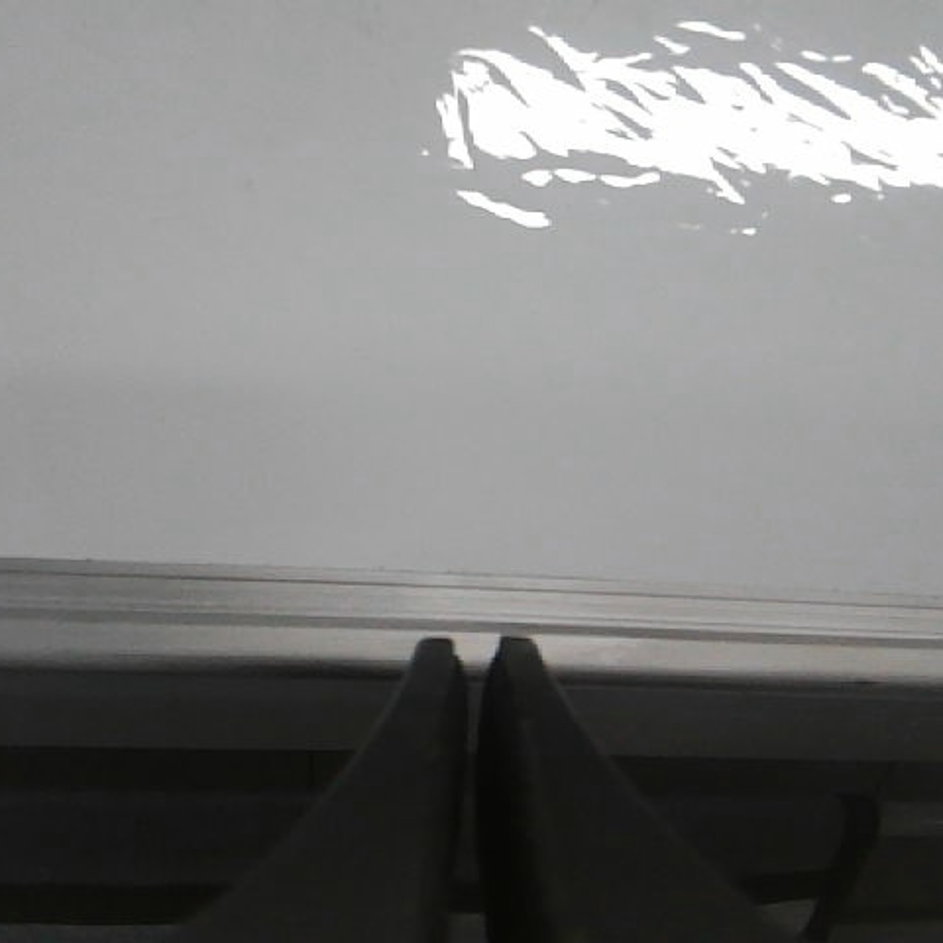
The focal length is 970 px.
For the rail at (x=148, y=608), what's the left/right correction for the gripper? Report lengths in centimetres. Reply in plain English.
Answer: From here, 5.7 cm left.
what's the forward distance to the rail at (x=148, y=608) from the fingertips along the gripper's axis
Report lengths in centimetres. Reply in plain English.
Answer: About 5.3 cm.
